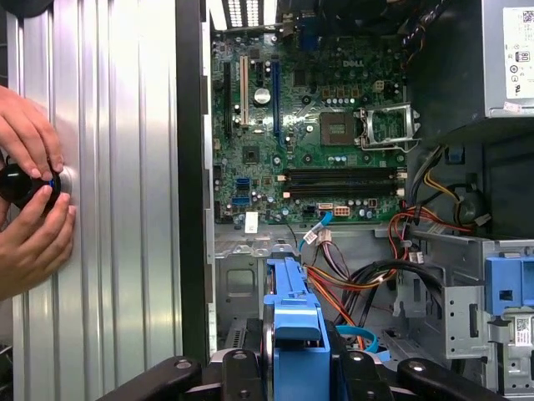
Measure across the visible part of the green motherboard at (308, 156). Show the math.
True size ≈ 22.0 cm
Edges: (308, 48), (308, 221)
Apparent size = 221 - 48 = 173 px
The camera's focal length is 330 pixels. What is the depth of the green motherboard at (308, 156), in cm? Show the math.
Depth = focal length × true size / apparent size = 330 × 22.0 / 173 = 42.0 cm
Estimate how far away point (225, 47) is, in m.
0.417
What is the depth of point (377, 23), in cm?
34.8
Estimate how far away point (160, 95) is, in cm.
43.5
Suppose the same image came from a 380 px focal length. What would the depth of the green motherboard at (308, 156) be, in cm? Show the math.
Depth = focal length × true size / apparent size = 380 × 22.0 / 173 = 48.3 cm
